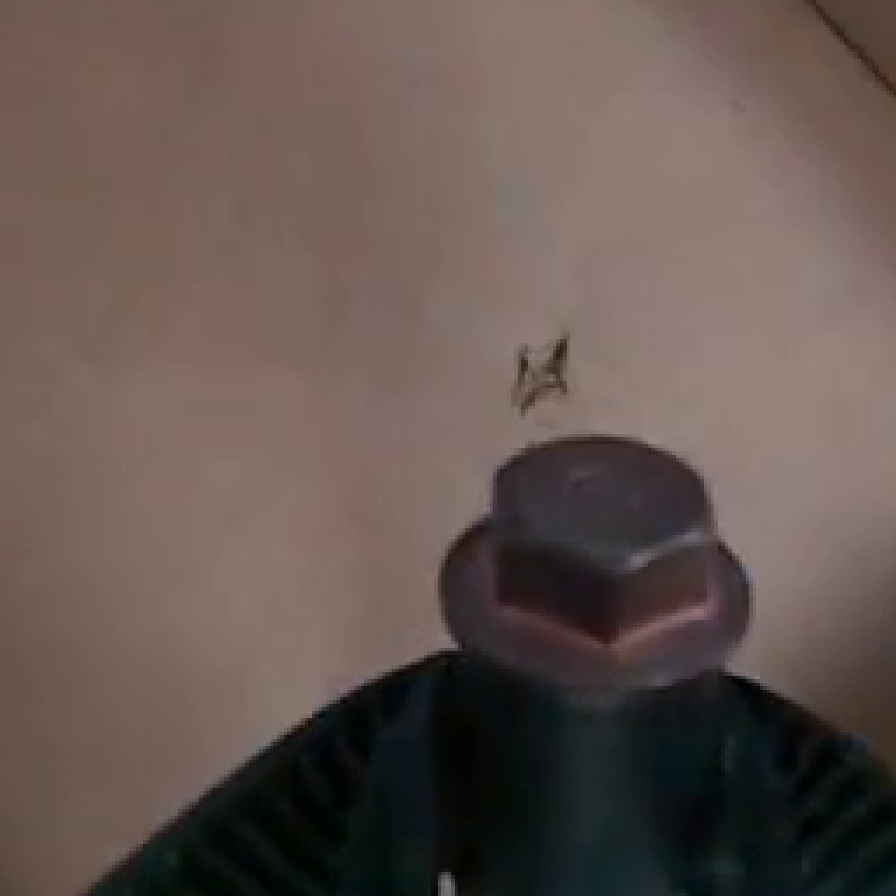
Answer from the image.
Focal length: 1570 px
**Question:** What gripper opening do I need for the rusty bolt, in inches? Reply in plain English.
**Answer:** The real-world width of the rusty bolt is close to 0.8 inches.

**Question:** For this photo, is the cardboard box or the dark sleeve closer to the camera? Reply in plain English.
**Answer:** Between the cardboard box and the dark sleeve, the one that comes first in depth is the dark sleeve.

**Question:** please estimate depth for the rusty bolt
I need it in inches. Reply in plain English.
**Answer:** The photo places the rusty bolt at a depth of 3.9 inches.

